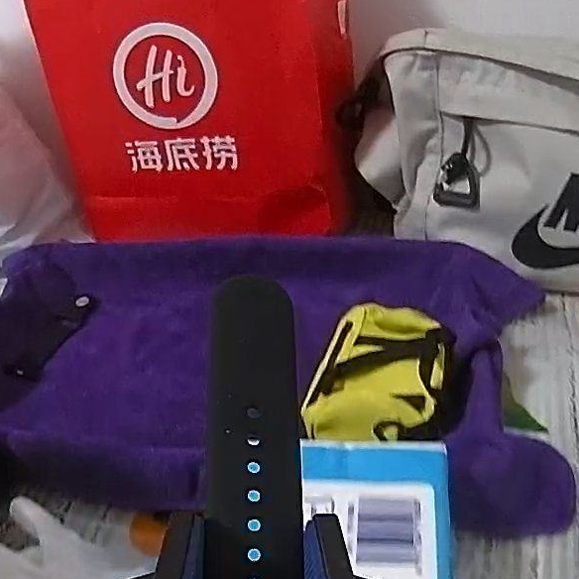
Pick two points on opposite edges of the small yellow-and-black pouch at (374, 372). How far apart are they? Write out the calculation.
Real size ≈ 8.0 cm
Edges: (314, 372), (455, 372)
Size in pixels = 455 - 314 = 141 px
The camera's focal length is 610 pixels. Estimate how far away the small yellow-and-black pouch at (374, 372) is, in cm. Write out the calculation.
Depth = focal length · real size / size in pixels = 610 · 8.0 / 141 = 34.6 cm
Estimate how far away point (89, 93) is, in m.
0.439
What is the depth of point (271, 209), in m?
0.462
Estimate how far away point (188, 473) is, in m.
0.293
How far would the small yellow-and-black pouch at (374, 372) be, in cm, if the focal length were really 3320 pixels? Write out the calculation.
Depth = focal length · real size / size in pixels = 3320 · 8.0 / 141 = 188.4 cm
